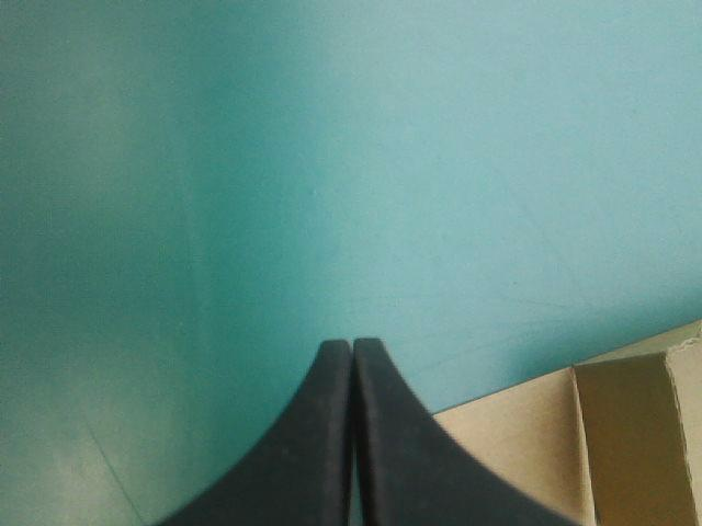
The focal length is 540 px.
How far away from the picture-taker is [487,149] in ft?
1.140

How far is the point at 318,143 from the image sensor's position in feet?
1.096

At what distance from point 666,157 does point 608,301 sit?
0.110 metres

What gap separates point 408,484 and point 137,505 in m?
0.263

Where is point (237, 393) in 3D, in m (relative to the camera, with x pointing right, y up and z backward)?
(-0.060, -0.086, -0.297)

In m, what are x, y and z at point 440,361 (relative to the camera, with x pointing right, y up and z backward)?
(0.053, -0.072, -0.311)

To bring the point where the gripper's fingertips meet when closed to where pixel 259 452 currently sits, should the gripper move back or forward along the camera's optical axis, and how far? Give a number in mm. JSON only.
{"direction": "back", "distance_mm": 44}

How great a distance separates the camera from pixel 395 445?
7.6 centimetres

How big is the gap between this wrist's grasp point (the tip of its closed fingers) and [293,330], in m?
0.189

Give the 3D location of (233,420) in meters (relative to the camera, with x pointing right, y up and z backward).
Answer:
(-0.062, -0.100, -0.295)

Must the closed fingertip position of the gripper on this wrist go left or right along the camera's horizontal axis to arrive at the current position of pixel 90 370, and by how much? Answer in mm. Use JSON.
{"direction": "left", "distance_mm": 138}

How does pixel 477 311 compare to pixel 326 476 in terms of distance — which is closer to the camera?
pixel 326 476

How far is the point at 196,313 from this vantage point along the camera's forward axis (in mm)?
304

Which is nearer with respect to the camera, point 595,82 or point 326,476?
point 326,476

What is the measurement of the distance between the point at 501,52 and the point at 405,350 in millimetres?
209

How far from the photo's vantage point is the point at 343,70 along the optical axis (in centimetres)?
34.8

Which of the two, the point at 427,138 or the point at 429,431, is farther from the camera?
the point at 427,138

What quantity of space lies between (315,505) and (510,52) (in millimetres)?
359

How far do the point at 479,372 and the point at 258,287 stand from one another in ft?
0.443

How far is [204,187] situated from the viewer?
0.321 m

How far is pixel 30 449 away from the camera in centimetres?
28.0

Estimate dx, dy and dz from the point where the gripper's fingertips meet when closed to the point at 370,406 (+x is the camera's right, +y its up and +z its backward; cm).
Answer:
(0.2, 0.4, 3.2)

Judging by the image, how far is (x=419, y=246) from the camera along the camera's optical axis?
32.8 cm

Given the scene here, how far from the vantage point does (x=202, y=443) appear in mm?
291

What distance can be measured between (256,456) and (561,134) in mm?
333
